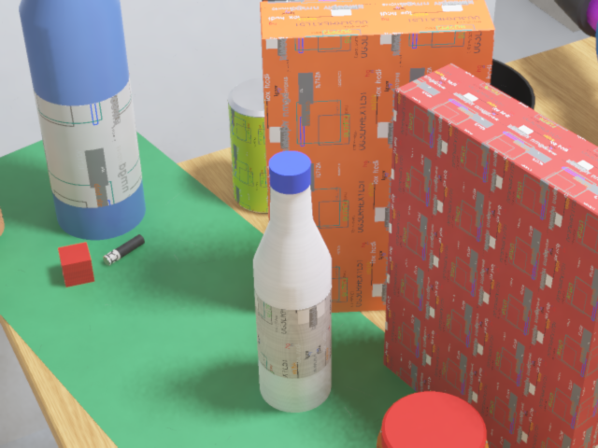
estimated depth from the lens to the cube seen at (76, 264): 42.7 inches.
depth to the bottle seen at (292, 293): 35.1 inches.
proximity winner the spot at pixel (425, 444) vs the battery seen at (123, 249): The spot at pixel (425, 444).
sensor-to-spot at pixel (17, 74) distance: 57.9 inches.
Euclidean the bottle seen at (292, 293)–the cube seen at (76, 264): 11.0 inches.
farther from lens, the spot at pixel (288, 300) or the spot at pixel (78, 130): The spot at pixel (78, 130).
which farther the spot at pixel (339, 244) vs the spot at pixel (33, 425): The spot at pixel (33, 425).
